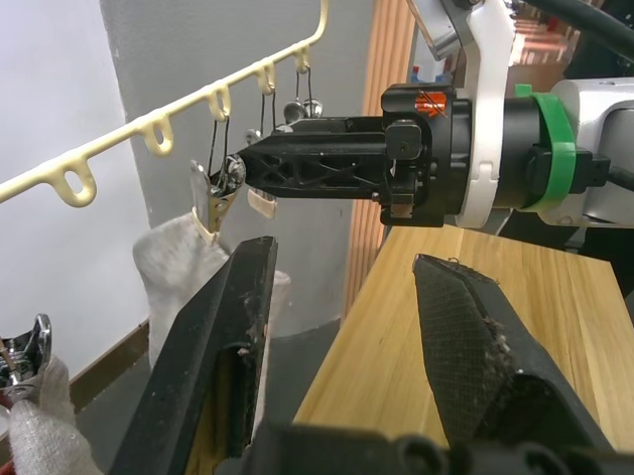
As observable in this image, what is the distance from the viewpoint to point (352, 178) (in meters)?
0.15

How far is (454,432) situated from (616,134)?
0.402 ft

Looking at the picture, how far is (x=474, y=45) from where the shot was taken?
0.14m

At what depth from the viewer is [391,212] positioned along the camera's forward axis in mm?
158

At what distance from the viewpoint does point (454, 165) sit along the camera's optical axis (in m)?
0.14

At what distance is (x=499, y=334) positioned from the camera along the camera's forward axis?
0.220ft

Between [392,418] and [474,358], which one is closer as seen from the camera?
[474,358]

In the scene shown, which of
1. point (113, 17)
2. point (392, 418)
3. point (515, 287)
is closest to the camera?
point (392, 418)

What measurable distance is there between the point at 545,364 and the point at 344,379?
316 millimetres

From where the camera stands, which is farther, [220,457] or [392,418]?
[392,418]

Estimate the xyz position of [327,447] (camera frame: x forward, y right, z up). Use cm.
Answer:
(4.7, 0.1, -2.5)

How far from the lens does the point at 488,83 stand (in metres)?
0.14

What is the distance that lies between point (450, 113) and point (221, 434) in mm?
125

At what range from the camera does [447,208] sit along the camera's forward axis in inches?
6.07

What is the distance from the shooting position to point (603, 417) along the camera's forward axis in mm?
323

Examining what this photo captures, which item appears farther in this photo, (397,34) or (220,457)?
(397,34)

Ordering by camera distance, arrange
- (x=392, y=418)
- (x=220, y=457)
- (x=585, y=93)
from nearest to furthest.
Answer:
(x=220, y=457) < (x=585, y=93) < (x=392, y=418)

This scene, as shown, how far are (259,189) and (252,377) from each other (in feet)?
0.39

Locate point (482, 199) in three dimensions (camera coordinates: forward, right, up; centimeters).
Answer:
(14.7, 6.2, 1.4)

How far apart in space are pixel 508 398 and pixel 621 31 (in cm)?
11.6

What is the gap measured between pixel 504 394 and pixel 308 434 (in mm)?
33

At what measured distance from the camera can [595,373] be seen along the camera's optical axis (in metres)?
0.36

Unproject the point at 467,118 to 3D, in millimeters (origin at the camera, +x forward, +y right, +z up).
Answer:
(142, 54, 43)
